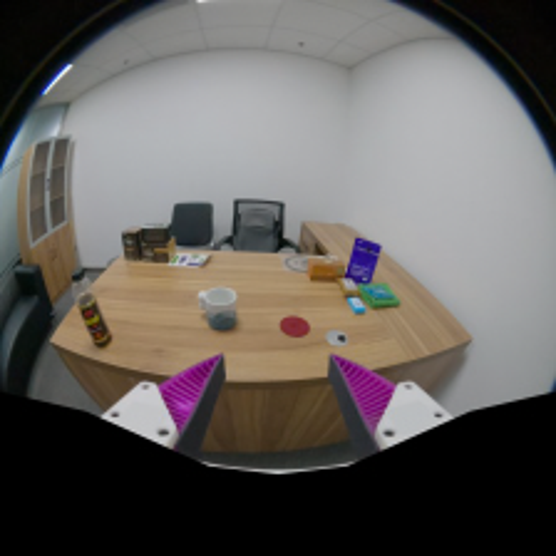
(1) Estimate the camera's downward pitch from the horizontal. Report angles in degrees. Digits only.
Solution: 29
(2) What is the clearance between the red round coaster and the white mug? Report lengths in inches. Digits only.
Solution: 5.3
